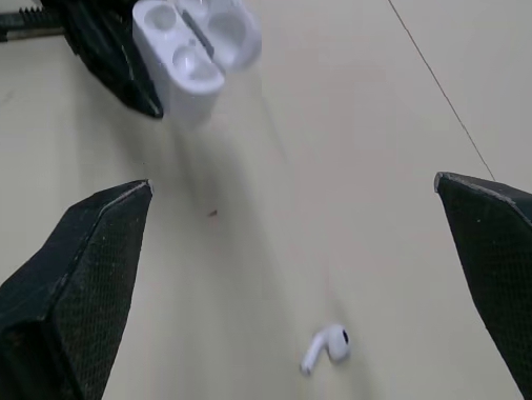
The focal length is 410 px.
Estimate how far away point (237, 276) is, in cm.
23.3
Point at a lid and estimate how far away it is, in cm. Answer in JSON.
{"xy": [213, 11], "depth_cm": 17.4}
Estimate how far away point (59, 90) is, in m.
0.270
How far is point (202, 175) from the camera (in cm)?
26.3
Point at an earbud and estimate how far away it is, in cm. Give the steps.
Location: (332, 339)
Edge pixels: (303, 359), (348, 336)
Apparent size = sqrt((348 - 303)^2 + (359 - 336)^2) = 51 px
Physical size ≈ 2.8 cm
Depth = focal length * physical size / apparent size = 410 * 2.8 / 51 = 22.5 cm
